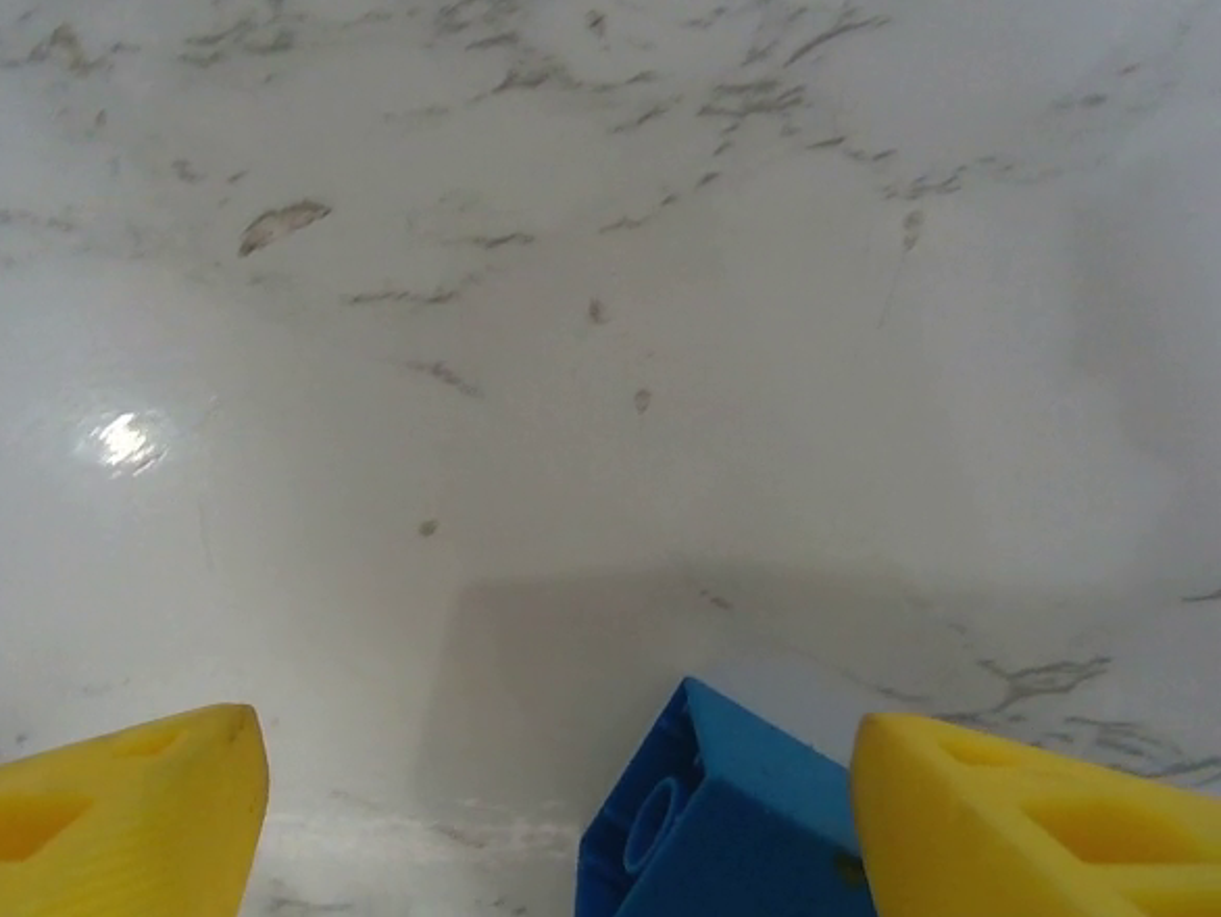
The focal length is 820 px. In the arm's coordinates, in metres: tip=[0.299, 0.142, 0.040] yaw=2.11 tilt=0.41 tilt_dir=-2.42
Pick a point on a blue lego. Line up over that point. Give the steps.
Blue lego: at (721, 826)
Where the gripper would land: (575, 671)
Gap right in the picture ≈ 0.019 m
Gap up in the picture ≈ -0.010 m
Picture right, in the arm's axes = (cos(yaw), sin(yaw)) = (cos(2.11), sin(2.11)) = (-0.513, 0.858)
Picture up, in the arm's axes = (-sin(yaw), cos(yaw)) = (-0.858, -0.513)
Move = gap right × picture right + gap up × picture up = 0.019 × (-0.513, 0.858) + (-0.010) × (-0.858, -0.513) = (-0.001, 0.021) m
New position = tip + move = (0.299, 0.142) + (-0.001, 0.021) = (0.298, 0.163) m
Length of the move = √((-0.001)² + 0.021²) = 0.021 m
Lined up before moving (within 0.02 m)? 0.021 ≥ 0.02, so no
